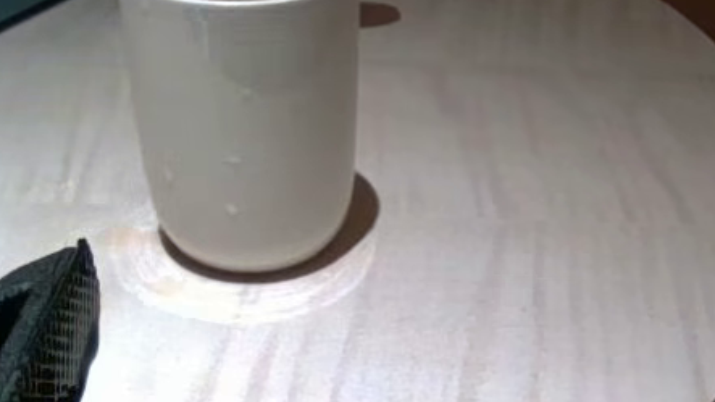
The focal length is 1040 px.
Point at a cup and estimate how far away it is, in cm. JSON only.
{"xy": [241, 92], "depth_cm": 29.7}
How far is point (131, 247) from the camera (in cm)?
36.2
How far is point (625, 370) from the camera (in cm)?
31.9
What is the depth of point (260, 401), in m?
0.307
